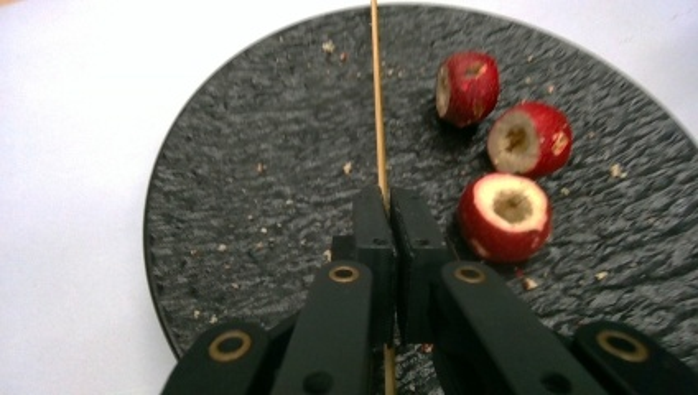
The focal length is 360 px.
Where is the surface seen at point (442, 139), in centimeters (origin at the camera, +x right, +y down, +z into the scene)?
(4.2, -2.5, 15.7)

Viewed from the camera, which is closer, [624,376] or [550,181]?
[624,376]

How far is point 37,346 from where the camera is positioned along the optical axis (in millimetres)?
119

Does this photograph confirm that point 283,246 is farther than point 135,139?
No

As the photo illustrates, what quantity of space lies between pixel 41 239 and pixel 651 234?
0.230m

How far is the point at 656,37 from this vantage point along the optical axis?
0.712 feet

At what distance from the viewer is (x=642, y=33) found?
0.716 feet

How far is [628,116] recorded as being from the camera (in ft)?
0.500

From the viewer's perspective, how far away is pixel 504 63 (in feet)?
0.571

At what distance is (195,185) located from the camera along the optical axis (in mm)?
129

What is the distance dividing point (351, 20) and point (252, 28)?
6.8 cm

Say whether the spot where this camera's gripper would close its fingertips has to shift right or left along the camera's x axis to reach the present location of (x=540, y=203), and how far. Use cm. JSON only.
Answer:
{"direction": "right", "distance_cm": 5.4}

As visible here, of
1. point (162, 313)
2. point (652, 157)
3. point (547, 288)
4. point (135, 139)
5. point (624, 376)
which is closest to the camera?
point (624, 376)

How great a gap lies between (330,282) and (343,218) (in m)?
0.066

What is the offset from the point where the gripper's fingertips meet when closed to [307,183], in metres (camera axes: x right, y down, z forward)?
(-0.027, -0.012, 0.028)

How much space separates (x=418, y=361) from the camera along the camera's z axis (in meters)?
0.090

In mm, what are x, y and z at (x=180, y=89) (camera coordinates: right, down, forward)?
(-87, -56, 184)

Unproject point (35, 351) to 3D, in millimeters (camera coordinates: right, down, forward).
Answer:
(-104, 52, 119)

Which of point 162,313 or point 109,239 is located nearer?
point 162,313

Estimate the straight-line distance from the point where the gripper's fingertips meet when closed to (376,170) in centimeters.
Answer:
3.9

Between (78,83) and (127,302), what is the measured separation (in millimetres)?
130

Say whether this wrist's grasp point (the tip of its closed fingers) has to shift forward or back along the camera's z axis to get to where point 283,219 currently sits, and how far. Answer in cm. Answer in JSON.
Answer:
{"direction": "forward", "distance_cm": 1.8}

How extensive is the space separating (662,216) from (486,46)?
106 mm

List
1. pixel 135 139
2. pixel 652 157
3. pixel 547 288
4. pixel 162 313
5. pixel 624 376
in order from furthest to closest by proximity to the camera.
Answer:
pixel 135 139 → pixel 652 157 → pixel 547 288 → pixel 162 313 → pixel 624 376

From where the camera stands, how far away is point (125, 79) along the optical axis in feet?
0.615

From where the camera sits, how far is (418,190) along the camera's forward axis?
14.3 centimetres

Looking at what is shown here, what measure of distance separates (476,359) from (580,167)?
0.125 m
